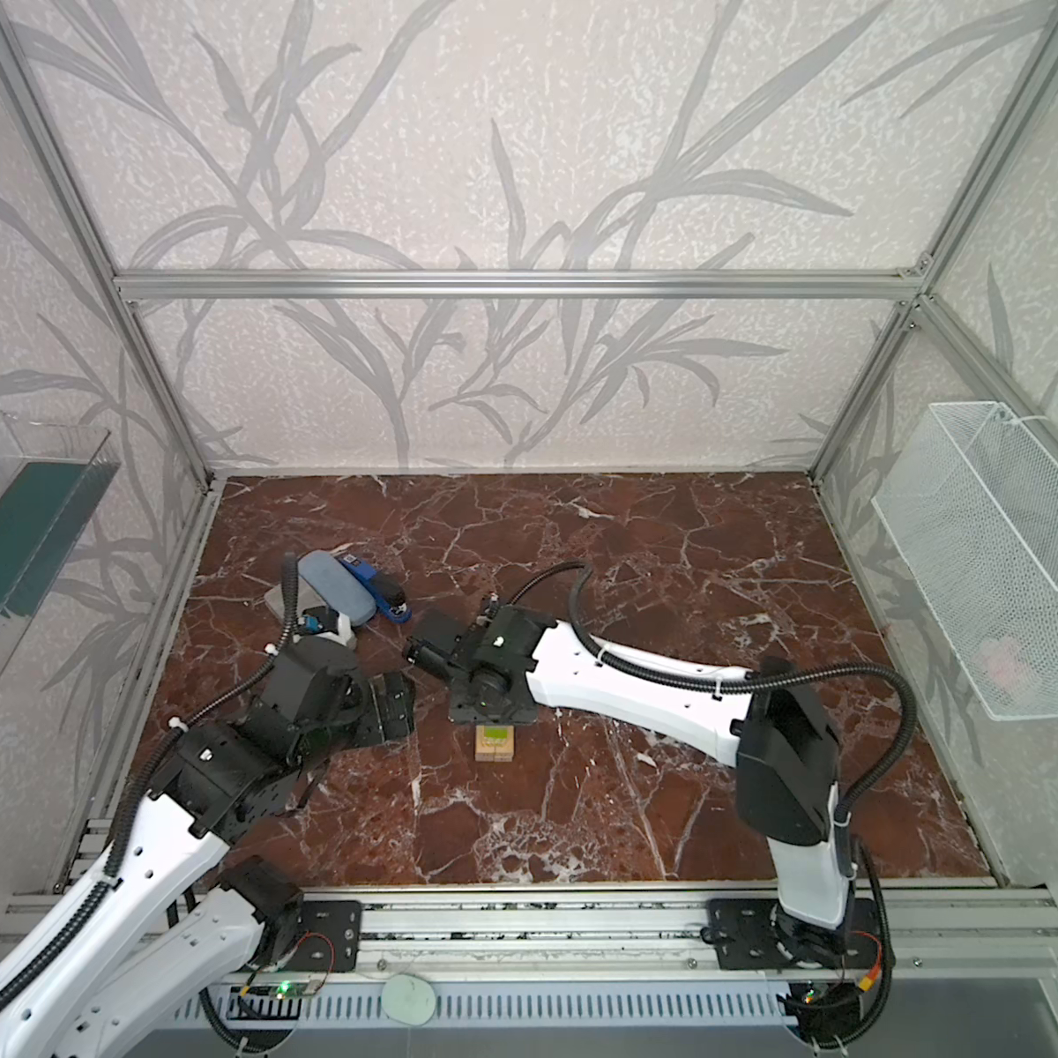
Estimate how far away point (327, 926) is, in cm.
75.5
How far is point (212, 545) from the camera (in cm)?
114.0
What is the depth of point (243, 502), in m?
1.204
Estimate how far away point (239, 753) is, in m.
0.502
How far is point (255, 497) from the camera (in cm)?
121.2
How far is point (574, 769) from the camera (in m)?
0.883
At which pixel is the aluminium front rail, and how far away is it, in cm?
(943, 934), 76.7 cm
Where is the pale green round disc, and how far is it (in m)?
(408, 999), 0.693 m
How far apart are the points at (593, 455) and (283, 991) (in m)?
0.960
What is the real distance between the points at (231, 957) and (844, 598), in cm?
99.4
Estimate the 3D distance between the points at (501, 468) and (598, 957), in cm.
81.9
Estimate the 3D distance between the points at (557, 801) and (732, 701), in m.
0.440
